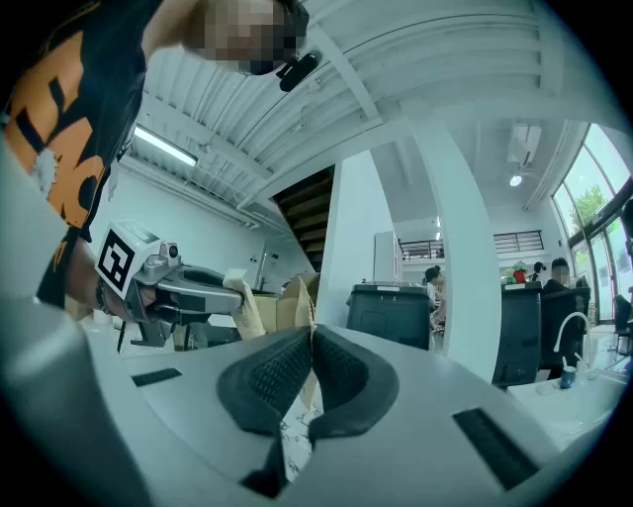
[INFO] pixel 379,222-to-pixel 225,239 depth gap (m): 0.75
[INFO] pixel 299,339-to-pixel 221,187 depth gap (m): 2.40
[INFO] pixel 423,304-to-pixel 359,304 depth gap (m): 0.19
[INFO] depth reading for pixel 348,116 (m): 1.21
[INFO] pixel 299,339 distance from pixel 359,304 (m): 0.95
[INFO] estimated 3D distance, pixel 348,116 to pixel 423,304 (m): 1.80
